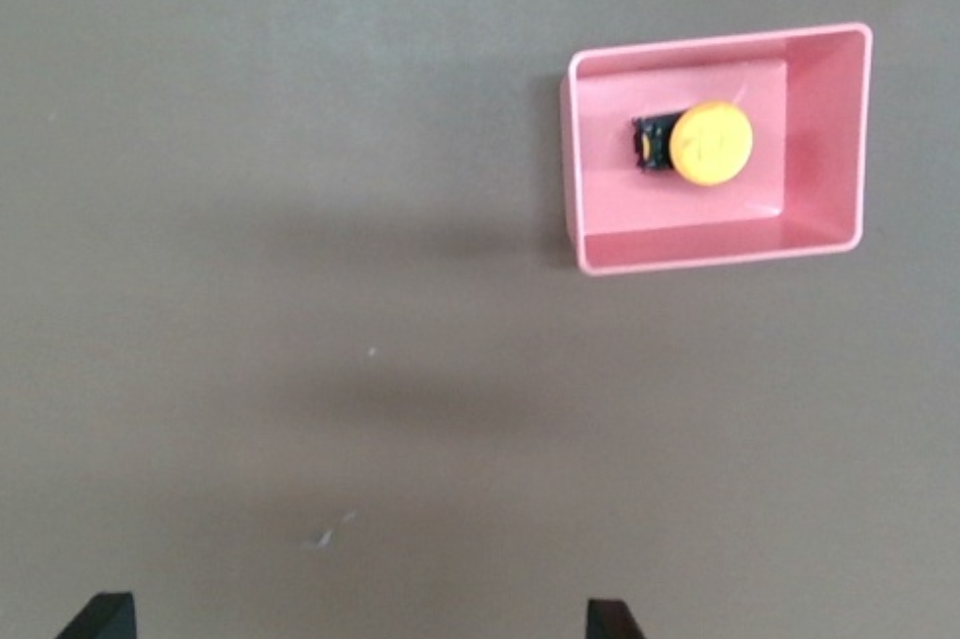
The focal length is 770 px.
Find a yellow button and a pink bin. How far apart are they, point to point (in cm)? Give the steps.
Yellow button: at (711, 143), depth ≈ 36.3 cm
Pink bin: at (798, 80), depth ≈ 42.2 cm
Offset across the image ≈ 8.8 cm
Depth offset = 42.2 - 36.3 = 5.9 cm
Total distance = sqrt(offset across the image^2 + depth offset^2) = sqrt(8.8^2 + 5.9^2) = 10.6 cm
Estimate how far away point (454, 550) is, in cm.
51.3
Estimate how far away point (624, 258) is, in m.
0.408
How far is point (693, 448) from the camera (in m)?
0.494
